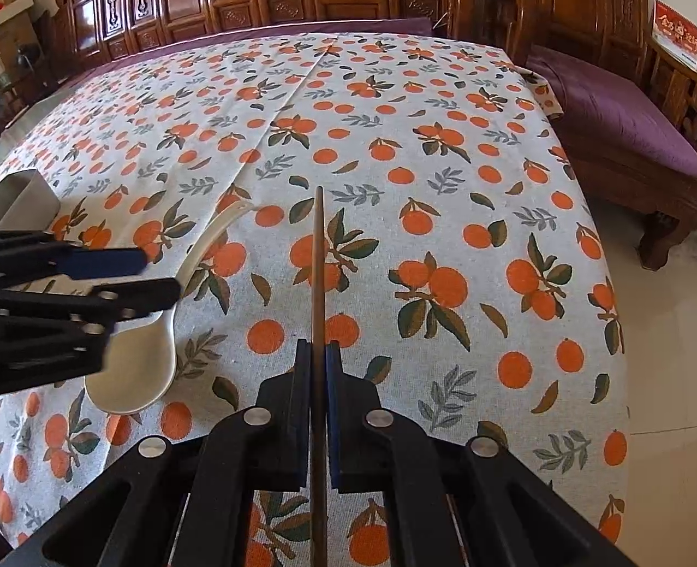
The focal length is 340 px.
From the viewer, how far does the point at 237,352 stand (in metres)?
0.178

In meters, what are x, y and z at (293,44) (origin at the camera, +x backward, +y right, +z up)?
(-0.464, -0.085, 0.408)

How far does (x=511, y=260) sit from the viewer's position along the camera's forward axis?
0.671 feet

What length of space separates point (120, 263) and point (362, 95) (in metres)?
0.297

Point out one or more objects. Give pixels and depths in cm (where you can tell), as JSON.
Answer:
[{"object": "grey metal utensil box", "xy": [28, 198]}, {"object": "spoon", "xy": [140, 365], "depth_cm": 16.1}, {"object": "thin brown chopstick", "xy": [318, 255], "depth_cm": 15.2}]

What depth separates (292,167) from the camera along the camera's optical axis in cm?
26.4

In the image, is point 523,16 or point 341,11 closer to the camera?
point 523,16

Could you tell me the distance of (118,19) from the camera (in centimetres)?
94.5

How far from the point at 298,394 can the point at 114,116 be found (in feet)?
1.753

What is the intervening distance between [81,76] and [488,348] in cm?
200.4

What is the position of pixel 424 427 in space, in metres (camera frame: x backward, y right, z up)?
(-0.153, 0.039, -0.071)

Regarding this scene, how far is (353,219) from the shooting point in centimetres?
22.8

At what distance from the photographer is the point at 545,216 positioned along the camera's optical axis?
22.5 cm

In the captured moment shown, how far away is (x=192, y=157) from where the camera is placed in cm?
28.4

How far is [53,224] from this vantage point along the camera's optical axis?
0.252 m

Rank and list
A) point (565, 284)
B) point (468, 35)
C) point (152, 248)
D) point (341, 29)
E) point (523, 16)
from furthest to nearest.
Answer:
1. point (341, 29)
2. point (468, 35)
3. point (523, 16)
4. point (152, 248)
5. point (565, 284)

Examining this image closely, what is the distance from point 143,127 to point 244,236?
278mm

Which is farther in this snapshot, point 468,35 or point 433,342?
point 468,35
